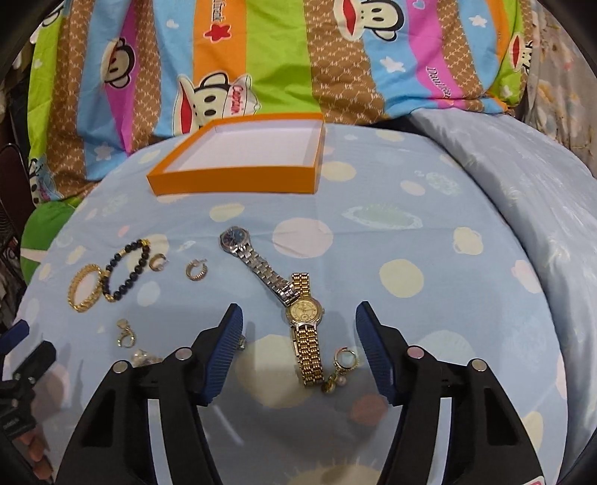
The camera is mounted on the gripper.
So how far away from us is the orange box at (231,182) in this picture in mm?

Roughly 228 millimetres

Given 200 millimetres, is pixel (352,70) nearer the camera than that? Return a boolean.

False

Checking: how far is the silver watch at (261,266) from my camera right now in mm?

Roughly 168 millimetres

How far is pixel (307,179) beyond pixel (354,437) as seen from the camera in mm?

Roughly 124 millimetres

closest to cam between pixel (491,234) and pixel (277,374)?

Pixel (277,374)

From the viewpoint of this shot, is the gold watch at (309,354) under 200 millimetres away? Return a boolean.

True

